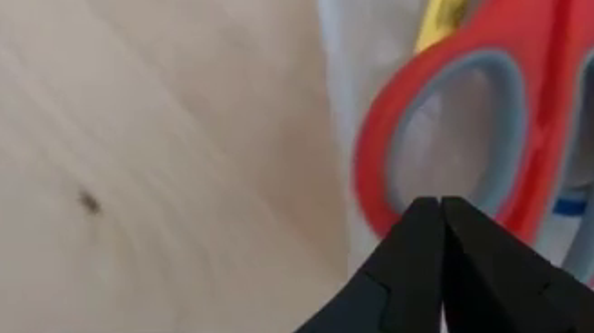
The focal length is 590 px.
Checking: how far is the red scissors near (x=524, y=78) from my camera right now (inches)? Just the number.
4.9

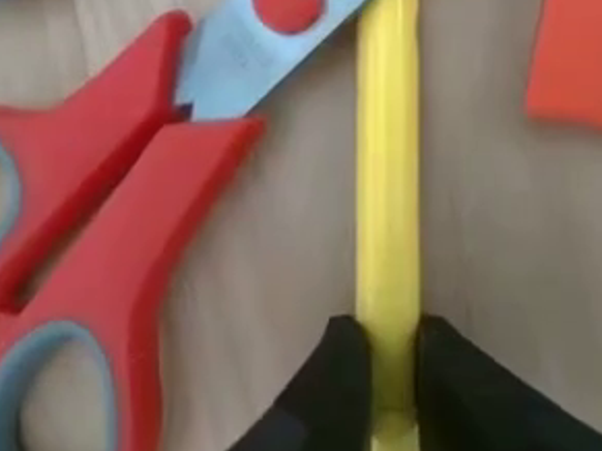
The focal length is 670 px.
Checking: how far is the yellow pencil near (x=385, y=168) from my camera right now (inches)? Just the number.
3.6

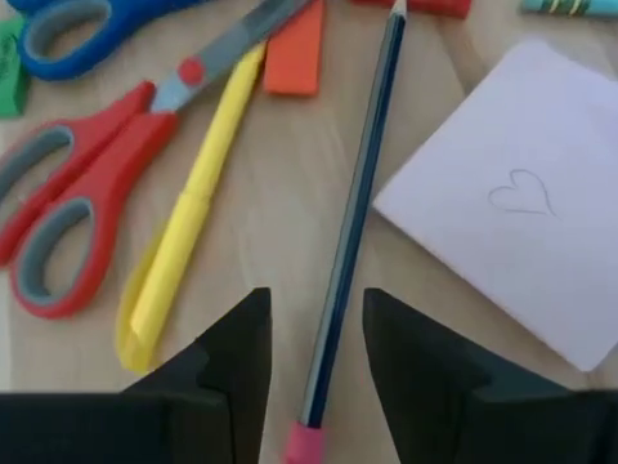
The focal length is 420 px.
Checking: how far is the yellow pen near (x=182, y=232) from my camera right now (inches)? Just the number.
5.7

